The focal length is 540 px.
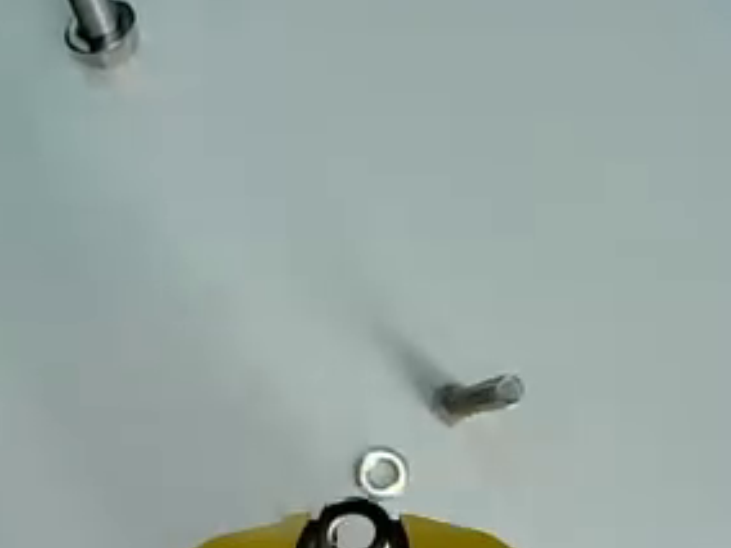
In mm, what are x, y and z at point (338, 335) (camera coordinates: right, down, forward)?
(-10, 23, 205)

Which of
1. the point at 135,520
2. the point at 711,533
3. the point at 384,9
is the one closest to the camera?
the point at 135,520

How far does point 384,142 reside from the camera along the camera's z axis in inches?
9.14

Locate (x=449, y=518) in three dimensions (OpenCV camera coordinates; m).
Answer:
(0.033, 0.092, 0.189)

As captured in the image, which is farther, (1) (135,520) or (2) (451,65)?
(2) (451,65)

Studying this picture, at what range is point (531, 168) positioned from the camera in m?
0.238

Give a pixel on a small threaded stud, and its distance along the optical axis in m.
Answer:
[480,400], 0.169 m

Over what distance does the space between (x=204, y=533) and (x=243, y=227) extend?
12.0cm

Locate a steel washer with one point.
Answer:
[351, 533]

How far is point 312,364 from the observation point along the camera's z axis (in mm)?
200

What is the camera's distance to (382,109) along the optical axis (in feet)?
0.779

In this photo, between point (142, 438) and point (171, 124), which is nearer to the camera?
point (142, 438)

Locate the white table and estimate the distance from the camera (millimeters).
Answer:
[570, 50], 265 millimeters

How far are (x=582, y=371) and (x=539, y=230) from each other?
6.3 centimetres

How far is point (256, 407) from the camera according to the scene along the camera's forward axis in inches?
7.60

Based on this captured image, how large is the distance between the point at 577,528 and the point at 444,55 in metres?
0.224

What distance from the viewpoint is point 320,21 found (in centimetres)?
25.0

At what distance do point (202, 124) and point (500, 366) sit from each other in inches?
6.38

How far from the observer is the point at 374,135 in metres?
0.233

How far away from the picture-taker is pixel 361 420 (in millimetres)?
196
